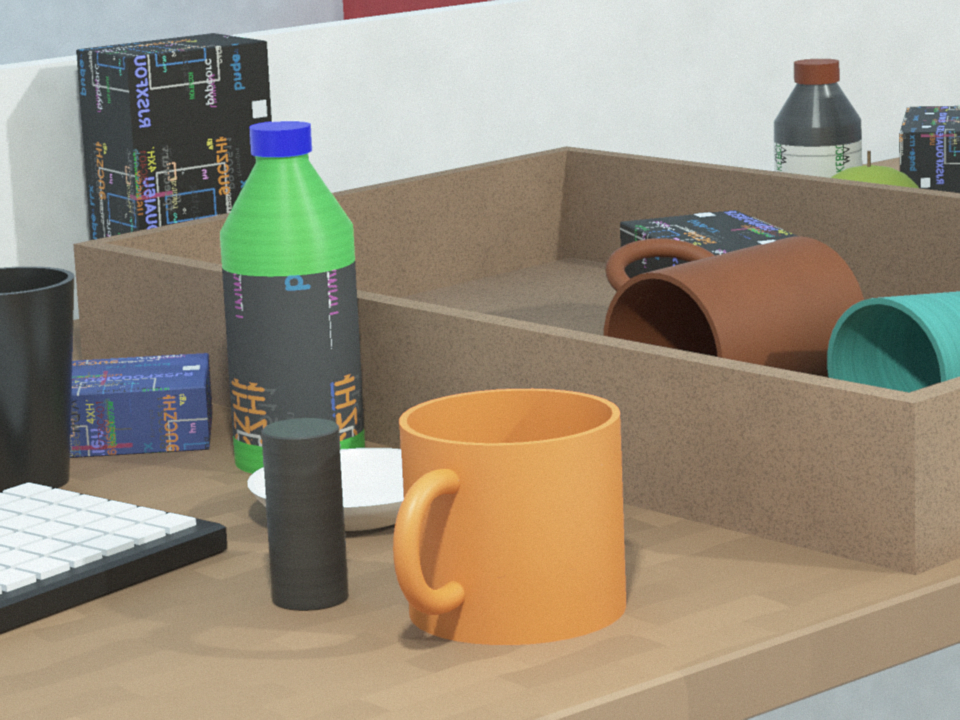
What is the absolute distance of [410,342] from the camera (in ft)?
4.517

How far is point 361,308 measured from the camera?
4.591ft

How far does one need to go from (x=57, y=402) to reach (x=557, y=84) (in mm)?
713

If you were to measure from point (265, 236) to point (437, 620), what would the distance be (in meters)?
0.285

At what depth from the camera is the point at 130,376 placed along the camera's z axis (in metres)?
1.432

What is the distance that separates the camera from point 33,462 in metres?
1.341

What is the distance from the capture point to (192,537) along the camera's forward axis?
4.008ft

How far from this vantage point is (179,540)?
1.216 metres

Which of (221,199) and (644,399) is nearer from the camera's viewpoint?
(644,399)

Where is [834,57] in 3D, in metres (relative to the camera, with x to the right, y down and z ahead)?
(0.275, -0.235, 2.143)

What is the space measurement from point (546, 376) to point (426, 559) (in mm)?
216

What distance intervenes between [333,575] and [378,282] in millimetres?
586

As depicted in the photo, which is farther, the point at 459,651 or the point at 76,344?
the point at 76,344

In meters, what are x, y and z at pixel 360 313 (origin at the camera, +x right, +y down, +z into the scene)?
(-0.061, -0.024, 1.401)

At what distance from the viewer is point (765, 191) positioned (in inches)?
67.08

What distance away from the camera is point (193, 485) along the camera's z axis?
4.427ft

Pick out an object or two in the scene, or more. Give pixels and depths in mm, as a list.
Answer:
- box [141,405]: 1404 mm
- mug [511,516]: 1090 mm
